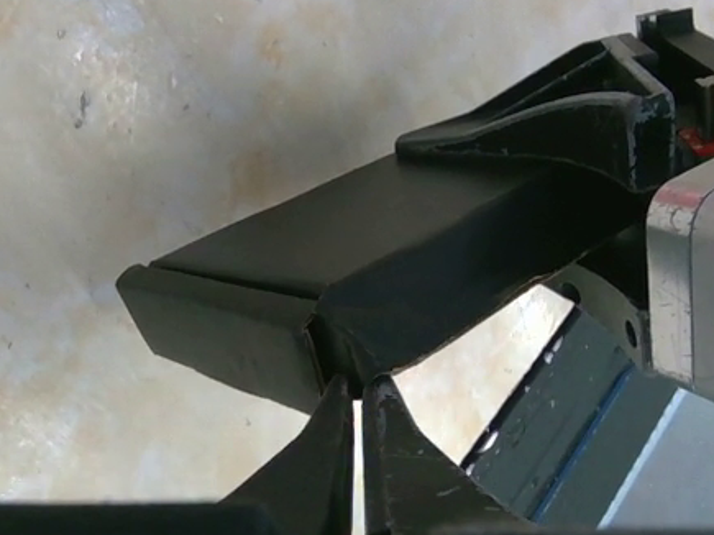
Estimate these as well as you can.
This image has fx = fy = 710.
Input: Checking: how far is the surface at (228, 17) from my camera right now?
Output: 24.6 centimeters
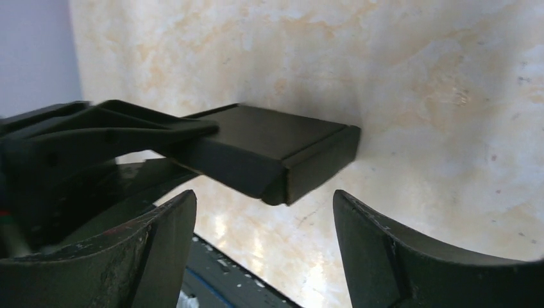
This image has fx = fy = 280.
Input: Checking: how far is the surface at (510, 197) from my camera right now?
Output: 14.8 centimeters
